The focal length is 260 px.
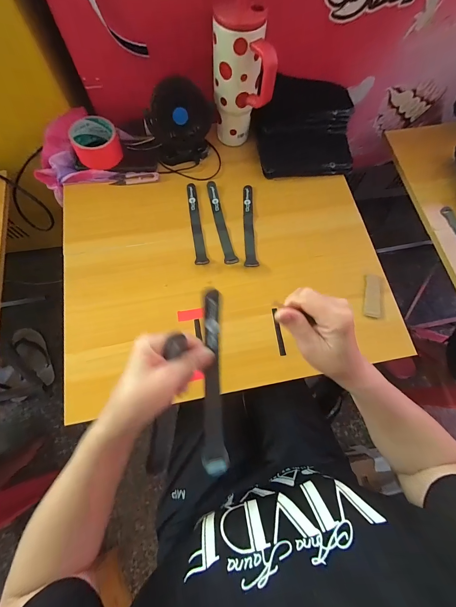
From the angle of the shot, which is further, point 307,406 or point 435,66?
point 435,66

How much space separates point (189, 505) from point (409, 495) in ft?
1.06

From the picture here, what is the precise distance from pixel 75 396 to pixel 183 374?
0.25 meters

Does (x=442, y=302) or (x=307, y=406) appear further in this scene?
(x=442, y=302)

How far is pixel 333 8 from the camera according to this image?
18.10 inches

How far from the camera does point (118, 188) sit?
542mm

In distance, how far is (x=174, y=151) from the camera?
21.96 inches

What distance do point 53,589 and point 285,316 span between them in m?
0.35

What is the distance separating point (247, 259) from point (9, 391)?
3.337ft

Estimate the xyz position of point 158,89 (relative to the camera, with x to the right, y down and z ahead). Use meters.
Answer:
(-0.123, -0.381, 0.469)

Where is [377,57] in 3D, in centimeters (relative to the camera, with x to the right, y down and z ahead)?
(32.2, -52.9, 56.7)

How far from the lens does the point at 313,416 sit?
49.6 centimetres

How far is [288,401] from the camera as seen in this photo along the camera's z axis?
507 millimetres

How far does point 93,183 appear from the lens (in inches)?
21.46

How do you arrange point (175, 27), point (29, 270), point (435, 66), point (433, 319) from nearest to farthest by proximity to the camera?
point (175, 27), point (435, 66), point (29, 270), point (433, 319)

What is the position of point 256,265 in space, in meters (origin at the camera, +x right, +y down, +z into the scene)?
(0.054, -0.072, 0.496)

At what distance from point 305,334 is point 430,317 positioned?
3.472ft

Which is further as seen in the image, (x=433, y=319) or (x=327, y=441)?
(x=433, y=319)

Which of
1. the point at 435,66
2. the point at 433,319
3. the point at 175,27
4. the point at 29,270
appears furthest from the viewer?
the point at 433,319

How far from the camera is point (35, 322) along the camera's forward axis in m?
1.03

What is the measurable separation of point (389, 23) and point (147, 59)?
0.47m

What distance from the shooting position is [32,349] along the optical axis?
100.6 centimetres

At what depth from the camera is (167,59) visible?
0.49 m
